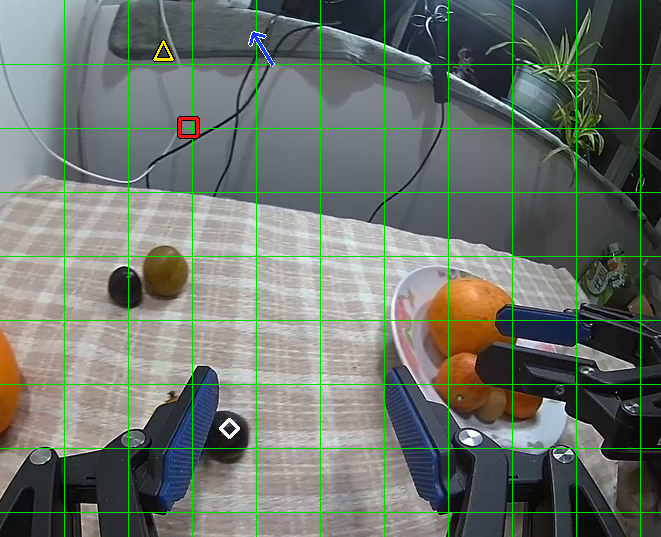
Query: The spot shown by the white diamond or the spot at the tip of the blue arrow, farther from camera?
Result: spot at the tip of the blue arrow
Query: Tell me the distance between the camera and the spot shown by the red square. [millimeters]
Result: 415
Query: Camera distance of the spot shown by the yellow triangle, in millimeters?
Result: 325
